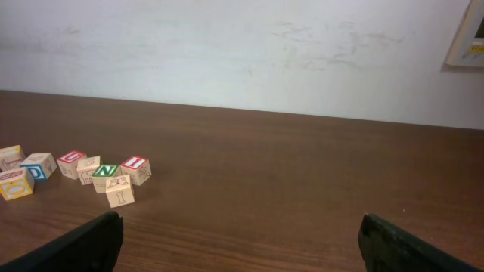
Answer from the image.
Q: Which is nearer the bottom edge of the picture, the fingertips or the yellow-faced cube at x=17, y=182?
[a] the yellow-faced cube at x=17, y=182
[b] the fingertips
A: [b] the fingertips
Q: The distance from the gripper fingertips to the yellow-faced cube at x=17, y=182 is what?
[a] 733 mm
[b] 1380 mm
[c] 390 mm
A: [c] 390 mm
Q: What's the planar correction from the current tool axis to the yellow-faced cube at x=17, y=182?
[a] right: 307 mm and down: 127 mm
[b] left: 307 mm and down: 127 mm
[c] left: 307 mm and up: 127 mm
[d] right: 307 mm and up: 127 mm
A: [b] left: 307 mm and down: 127 mm
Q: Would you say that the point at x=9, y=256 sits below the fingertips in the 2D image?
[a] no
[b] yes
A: [b] yes
